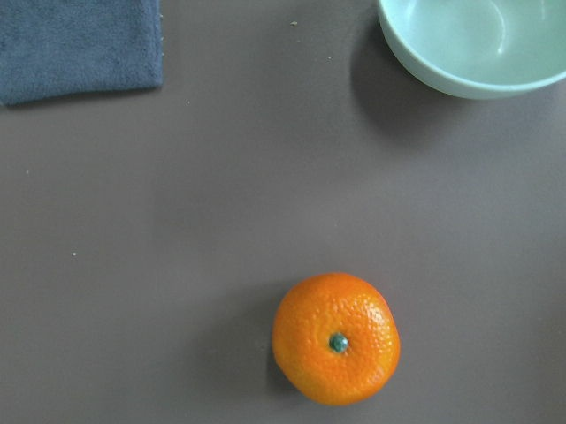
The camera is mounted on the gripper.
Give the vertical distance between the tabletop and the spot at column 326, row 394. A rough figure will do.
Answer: around 2 inches
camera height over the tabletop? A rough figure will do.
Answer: around 10 inches
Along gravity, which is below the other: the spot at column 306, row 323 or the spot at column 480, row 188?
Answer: the spot at column 480, row 188
